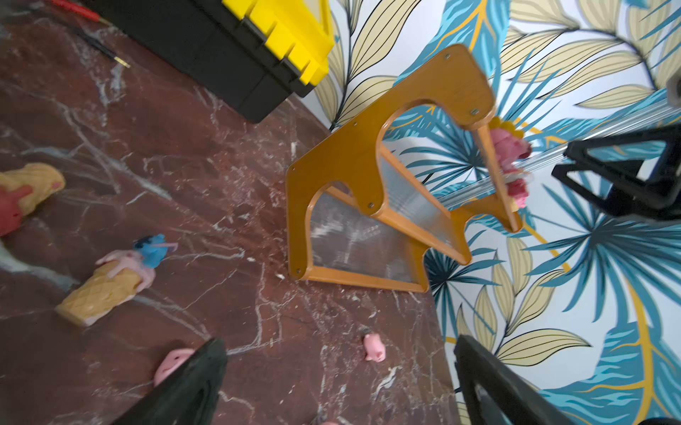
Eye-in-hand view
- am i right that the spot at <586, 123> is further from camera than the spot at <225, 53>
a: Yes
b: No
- a
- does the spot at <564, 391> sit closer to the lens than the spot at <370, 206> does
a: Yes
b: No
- b
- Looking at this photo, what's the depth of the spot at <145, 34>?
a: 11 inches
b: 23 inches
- a
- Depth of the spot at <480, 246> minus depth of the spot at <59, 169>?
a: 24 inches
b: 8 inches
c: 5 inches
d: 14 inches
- a
